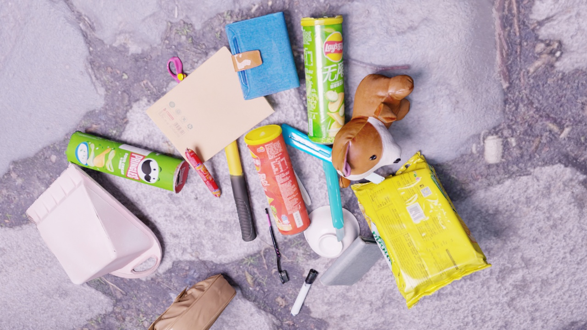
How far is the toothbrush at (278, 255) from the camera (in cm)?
91.4
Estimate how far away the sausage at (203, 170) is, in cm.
83.7
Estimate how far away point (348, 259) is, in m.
0.845
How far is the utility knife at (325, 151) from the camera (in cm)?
79.4
